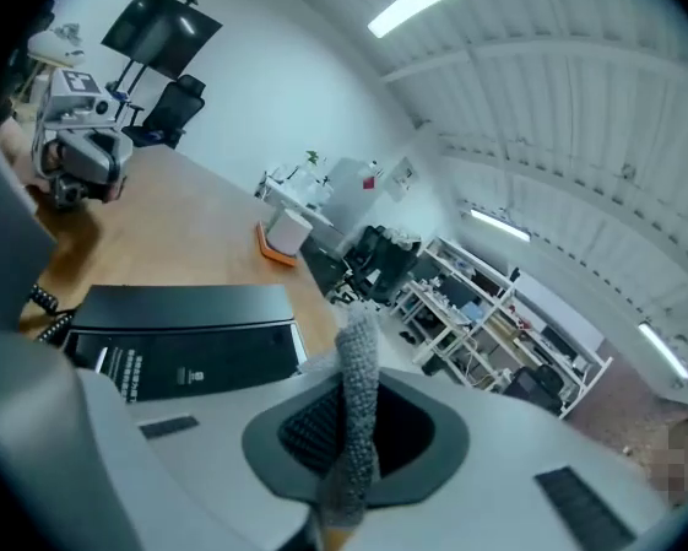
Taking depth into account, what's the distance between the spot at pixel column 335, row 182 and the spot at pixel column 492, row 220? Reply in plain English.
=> Straight-line distance, the spot at pixel column 335, row 182 to the spot at pixel column 492, row 220: 247 cm.
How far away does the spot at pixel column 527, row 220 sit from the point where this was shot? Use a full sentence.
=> The spot at pixel column 527, row 220 lies at roughly 203 cm from the camera.
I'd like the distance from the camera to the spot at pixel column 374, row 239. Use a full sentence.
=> The range from the camera to the spot at pixel column 374, row 239 is 270 cm.
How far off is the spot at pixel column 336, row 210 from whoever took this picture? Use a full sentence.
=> The distance from the camera to the spot at pixel column 336, row 210 is 220 cm.
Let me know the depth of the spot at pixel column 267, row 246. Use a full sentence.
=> The camera's distance to the spot at pixel column 267, row 246 comes out to 44 cm.
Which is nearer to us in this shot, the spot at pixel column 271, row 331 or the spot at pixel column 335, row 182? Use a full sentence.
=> Out of the spot at pixel column 271, row 331 and the spot at pixel column 335, row 182, closest to the camera is the spot at pixel column 271, row 331.
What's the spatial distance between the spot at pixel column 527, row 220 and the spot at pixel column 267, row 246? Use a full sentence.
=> The direct distance between the spot at pixel column 527, row 220 and the spot at pixel column 267, row 246 works out to 355 cm.
